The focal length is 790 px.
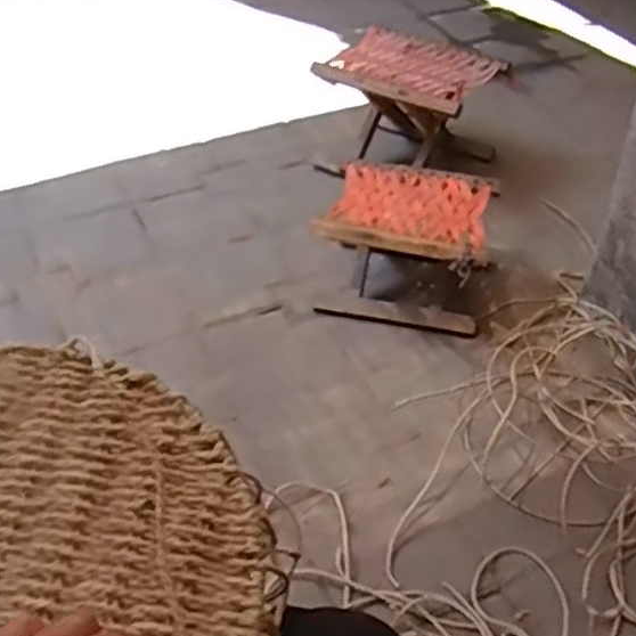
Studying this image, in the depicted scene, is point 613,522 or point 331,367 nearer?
point 613,522

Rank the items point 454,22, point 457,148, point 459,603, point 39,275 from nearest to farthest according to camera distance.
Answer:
point 459,603
point 39,275
point 457,148
point 454,22

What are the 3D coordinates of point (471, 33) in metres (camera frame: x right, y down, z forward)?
(0.472, -0.874, 2.424)

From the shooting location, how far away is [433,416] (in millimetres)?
1216

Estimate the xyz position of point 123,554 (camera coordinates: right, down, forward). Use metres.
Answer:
(-0.102, 0.125, 0.424)

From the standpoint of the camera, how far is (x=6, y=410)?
468 mm

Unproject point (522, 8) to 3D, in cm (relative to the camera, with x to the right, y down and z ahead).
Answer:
(66.3, -100.2, 254.4)

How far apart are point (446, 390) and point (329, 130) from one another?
79.2 cm

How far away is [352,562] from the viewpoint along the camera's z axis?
1.021 meters

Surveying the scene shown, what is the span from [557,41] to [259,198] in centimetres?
133.1

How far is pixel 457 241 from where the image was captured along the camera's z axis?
1260 mm

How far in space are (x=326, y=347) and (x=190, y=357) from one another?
22.6 centimetres

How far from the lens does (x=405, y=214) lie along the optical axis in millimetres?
1307

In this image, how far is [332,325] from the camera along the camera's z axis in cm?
138.0

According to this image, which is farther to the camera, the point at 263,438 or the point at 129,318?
the point at 129,318

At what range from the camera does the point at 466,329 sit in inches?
52.85

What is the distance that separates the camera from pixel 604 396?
1.257 metres

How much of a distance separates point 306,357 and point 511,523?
0.442 metres

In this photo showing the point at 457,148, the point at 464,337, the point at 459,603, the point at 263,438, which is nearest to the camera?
the point at 459,603

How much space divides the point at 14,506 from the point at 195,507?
9.6 centimetres

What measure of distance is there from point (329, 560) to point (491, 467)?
276 mm

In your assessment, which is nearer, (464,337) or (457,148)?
(464,337)

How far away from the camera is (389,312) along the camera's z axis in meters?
1.367
